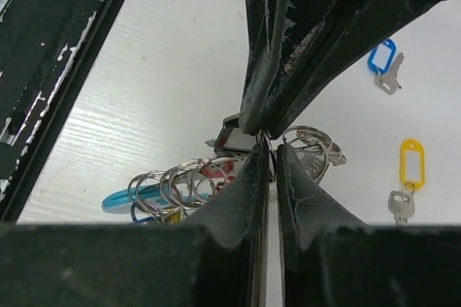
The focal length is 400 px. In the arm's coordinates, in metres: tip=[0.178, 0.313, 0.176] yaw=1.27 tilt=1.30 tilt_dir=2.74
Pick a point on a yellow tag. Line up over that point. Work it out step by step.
Yellow tag: pixel (410, 162)
Where the gripper would land: (200, 212)
Gap right in the picture ≈ 0.186 m
Gap up in the picture ≈ 0.051 m
Picture right, in the arm's axes = (cos(yaw), sin(yaw)) = (cos(1.27), sin(1.27)) = (0.296, 0.955)
Picture up, in the arm's axes = (-sin(yaw), cos(yaw)) = (-0.955, 0.296)
Move = gap right × picture right + gap up × picture up = 0.186 × (0.296, 0.955) + 0.051 × (-0.955, 0.296) = (0.006, 0.193) m
New position = tip + move = (0.178, 0.313) + (0.006, 0.193) = (0.184, 0.506) m
Distance to move = √(0.006² + 0.193²) = 0.193 m
Already lined up (within 0.02 m)? 0.193 ≥ 0.02, so no
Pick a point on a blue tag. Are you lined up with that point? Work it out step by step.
Blue tag: pixel (381, 58)
Where the gripper would land: (200, 212)
Gap right in the picture ≈ 0.166 m
Gap up in the picture ≈ 0.155 m
Picture right, in the arm's axes = (cos(yaw), sin(yaw)) = (cos(1.27), sin(1.27)) = (0.296, 0.955)
Picture up, in the arm's axes = (-sin(yaw), cos(yaw)) = (-0.955, 0.296)
Move = gap right × picture right + gap up × picture up = 0.166 × (0.296, 0.955) + 0.155 × (-0.955, 0.296) = (-0.099, 0.204) m
New position = tip + move = (0.178, 0.313) + (-0.099, 0.204) = (0.079, 0.517) m
Distance to move = √((-0.099)² + 0.204²) = 0.227 m
Lined up (within 0.02 m)? 0.227 ≥ 0.02, so no
